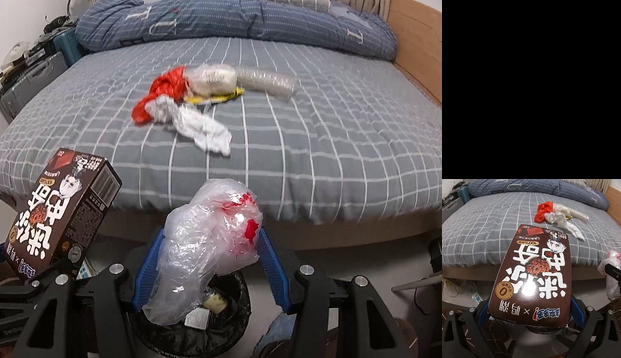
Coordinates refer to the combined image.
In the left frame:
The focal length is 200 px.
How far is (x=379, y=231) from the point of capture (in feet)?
1.158

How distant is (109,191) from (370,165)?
14.01 inches

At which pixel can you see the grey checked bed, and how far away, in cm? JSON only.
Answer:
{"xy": [320, 135], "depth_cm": 27.7}

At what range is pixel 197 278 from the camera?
0.093 meters

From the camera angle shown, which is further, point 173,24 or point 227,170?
point 173,24

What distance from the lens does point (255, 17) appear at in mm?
644

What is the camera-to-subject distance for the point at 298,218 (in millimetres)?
256

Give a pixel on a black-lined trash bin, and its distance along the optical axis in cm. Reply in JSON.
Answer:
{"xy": [196, 331], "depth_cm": 45.4}

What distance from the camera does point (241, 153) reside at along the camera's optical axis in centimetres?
24.9

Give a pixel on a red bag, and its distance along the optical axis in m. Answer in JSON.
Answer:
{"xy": [164, 91], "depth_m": 0.292}

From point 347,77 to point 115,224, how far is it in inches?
30.24

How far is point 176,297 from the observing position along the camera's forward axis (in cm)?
8.8

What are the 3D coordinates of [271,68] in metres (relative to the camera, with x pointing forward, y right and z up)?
(0.457, 0.139, 0.301)

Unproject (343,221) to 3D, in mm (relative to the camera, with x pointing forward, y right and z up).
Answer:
(258, 191, -65)

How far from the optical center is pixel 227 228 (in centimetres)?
10.4

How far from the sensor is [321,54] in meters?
0.650

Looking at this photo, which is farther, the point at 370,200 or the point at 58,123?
the point at 58,123

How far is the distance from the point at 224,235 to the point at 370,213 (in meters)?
0.272

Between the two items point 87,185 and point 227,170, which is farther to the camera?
point 227,170

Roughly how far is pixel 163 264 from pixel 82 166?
13.3 centimetres

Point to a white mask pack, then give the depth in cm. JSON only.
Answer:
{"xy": [215, 78], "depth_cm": 33.0}
